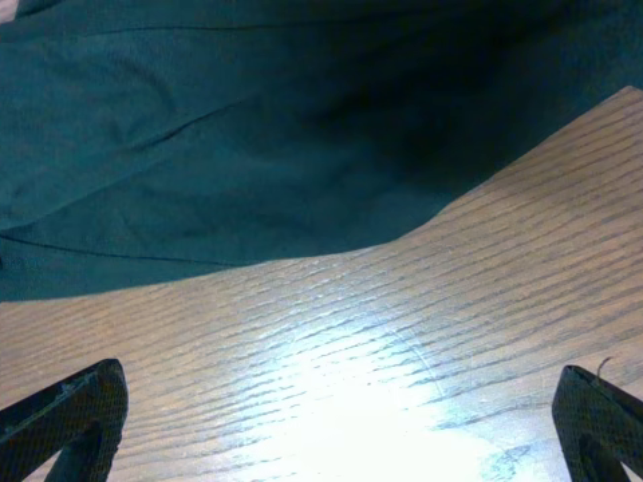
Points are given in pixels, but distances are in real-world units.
What is the distance between the spot at (379, 145) and the spot at (102, 101), measured point to point? Tell me briefly.
Roughly 13.6 cm.

What's the z-distance of the spot at (102, 101) from the camera? Answer in a sentence.
The spot at (102, 101) sits about 21.5 cm away.

From where this photo was taken, how far away is the spot at (292, 232)? Answer in a sentence.
Its depth is about 20.6 cm.

How much distance lies between the spot at (513, 259) and the spot at (423, 261), point to point? Tell me briefly.
Close to 3.9 cm.

